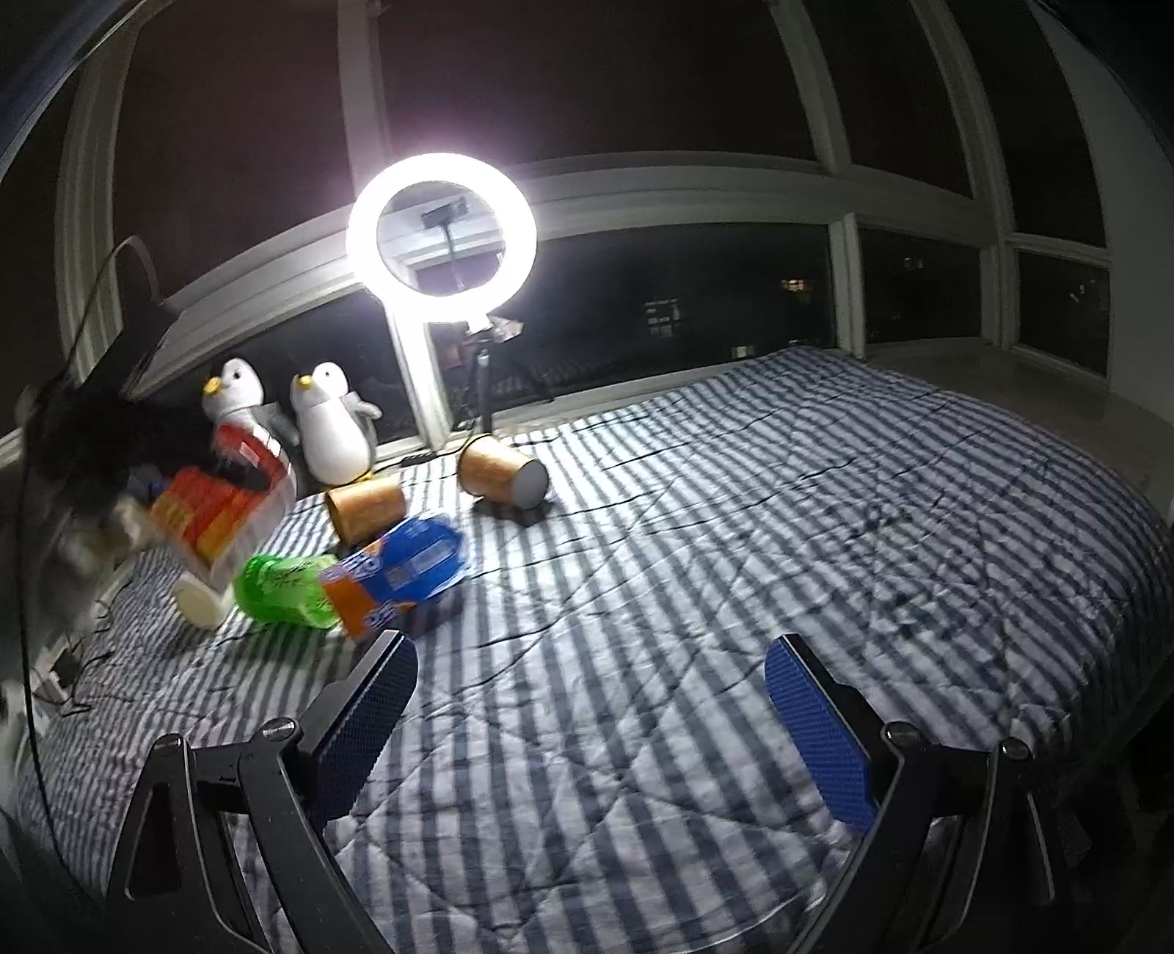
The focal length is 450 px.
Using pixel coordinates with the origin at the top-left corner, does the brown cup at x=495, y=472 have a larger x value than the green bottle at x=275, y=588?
yes
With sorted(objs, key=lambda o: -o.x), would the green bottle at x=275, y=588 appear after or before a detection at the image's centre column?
after
